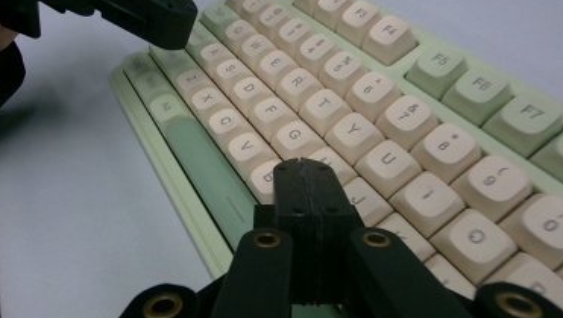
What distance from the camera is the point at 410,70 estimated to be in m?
0.143

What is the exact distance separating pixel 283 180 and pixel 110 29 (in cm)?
26.0

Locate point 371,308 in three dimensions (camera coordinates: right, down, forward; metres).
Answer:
(0.016, 0.027, 0.060)

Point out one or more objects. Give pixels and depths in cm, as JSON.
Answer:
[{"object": "keyboard", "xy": [345, 82], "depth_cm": 14.6}]

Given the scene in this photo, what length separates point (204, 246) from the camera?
0.413ft

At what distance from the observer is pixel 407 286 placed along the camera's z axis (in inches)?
2.11

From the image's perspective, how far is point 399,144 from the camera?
12.8 cm

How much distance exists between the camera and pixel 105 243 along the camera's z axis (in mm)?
159

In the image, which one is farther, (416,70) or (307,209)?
(416,70)

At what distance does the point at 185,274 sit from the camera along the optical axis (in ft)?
0.470

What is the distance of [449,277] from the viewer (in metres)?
0.099

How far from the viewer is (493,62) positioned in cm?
18.0

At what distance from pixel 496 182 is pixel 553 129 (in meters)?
0.027

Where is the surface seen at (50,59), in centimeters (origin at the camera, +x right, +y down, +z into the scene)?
(-18.7, -8.1, 26.1)

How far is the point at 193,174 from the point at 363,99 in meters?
0.078

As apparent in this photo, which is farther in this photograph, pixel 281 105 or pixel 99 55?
pixel 99 55

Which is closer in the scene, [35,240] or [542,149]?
[542,149]

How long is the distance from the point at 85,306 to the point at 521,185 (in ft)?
0.578
